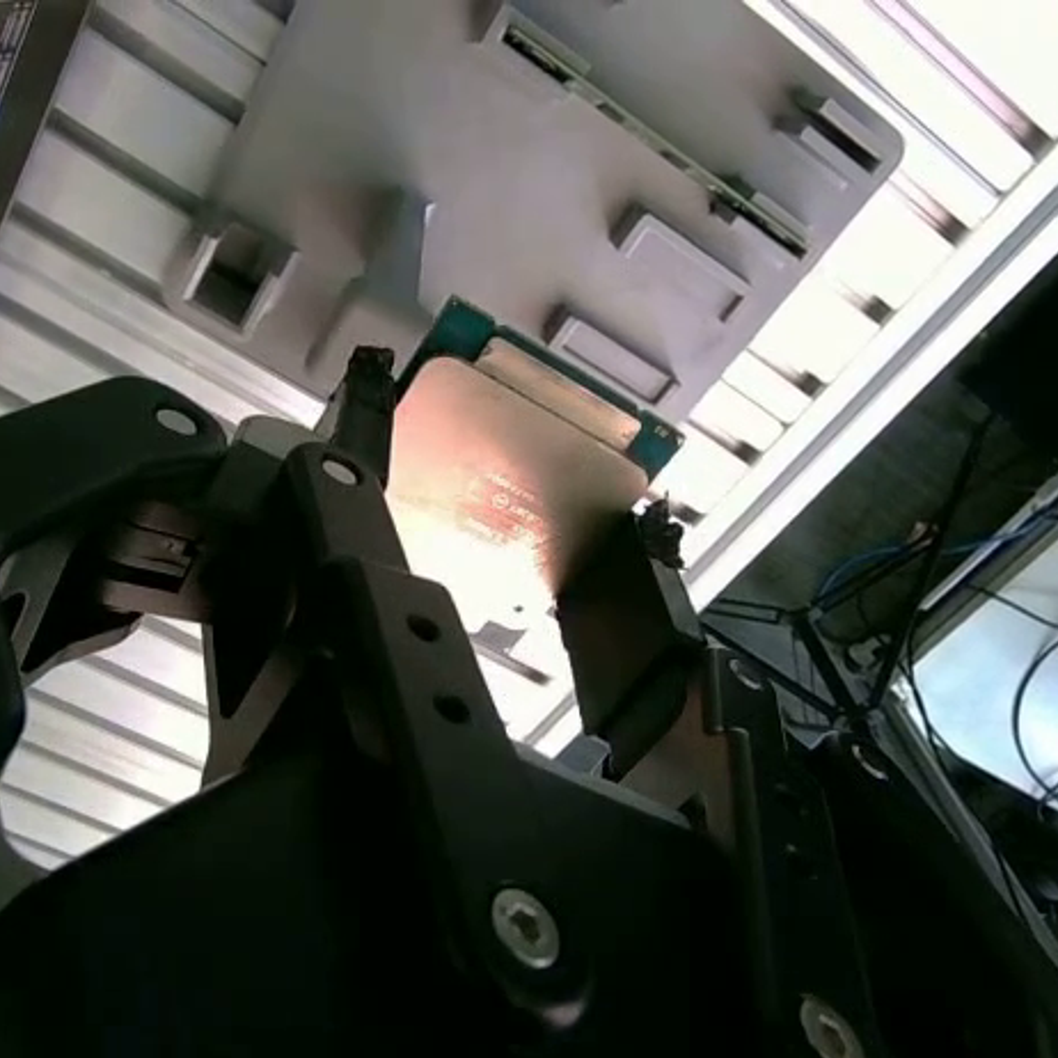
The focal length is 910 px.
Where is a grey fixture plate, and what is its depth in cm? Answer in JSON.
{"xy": [399, 101], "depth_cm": 33.2}
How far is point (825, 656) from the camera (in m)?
1.29
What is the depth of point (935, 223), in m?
0.36
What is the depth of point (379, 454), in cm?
12.2
